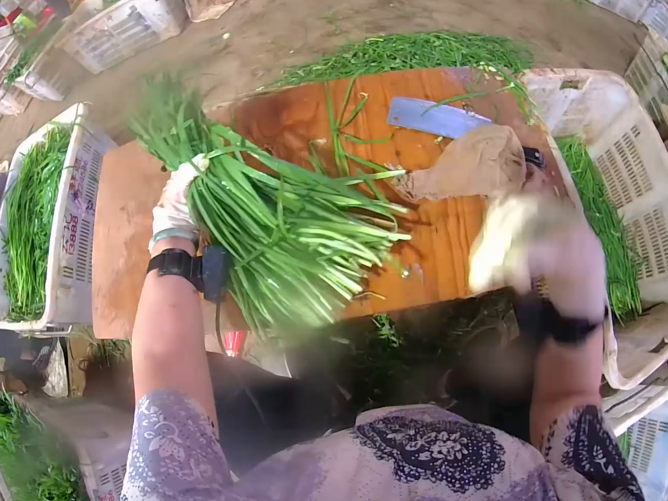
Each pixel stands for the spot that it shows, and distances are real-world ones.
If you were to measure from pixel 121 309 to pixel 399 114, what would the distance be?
581 mm

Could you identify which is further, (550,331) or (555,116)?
(555,116)

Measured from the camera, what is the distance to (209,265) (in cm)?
36.1

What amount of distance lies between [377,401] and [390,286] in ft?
1.43

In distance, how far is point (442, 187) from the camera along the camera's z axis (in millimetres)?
433

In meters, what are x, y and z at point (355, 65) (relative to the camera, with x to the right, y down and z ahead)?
(0.078, -0.599, 0.898)

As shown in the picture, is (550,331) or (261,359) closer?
(550,331)

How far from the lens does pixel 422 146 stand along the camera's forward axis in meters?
0.46

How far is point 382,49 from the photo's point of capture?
2.837 ft

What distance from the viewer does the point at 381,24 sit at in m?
0.98

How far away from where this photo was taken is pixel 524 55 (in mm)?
921

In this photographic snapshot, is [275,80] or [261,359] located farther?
[275,80]

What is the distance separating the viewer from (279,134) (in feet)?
1.60

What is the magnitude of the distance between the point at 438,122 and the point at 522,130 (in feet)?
0.54

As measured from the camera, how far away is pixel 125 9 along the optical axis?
0.85 meters

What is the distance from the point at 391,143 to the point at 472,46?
787 millimetres

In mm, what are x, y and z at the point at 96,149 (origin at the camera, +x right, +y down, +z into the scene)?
(-717, -307, 723)

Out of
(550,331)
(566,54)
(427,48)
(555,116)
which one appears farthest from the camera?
(566,54)

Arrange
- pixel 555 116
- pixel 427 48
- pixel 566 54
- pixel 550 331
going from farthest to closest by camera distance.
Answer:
1. pixel 566 54
2. pixel 427 48
3. pixel 555 116
4. pixel 550 331

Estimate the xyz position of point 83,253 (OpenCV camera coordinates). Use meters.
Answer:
(-0.670, 0.010, 0.649)

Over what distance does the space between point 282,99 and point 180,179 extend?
24.6cm

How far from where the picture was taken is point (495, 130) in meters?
0.41

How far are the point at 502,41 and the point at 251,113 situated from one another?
3.689 feet
